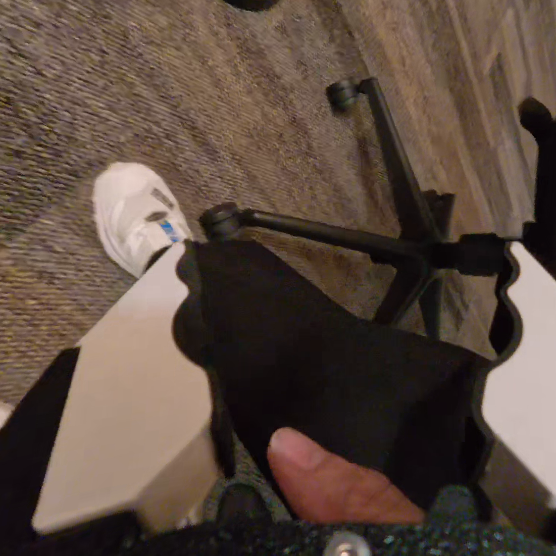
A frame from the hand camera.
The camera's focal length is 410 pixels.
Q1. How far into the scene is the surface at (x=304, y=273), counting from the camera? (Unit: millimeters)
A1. 803 millimeters

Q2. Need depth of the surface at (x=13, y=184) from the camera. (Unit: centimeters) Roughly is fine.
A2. 52 centimeters

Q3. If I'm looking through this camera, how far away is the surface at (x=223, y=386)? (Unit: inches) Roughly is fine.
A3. 11 inches

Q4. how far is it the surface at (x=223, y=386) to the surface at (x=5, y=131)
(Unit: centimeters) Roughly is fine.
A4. 41 centimeters

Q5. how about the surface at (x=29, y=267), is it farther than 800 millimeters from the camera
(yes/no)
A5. No

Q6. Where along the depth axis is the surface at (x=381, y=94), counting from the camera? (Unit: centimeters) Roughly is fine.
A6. 75 centimeters

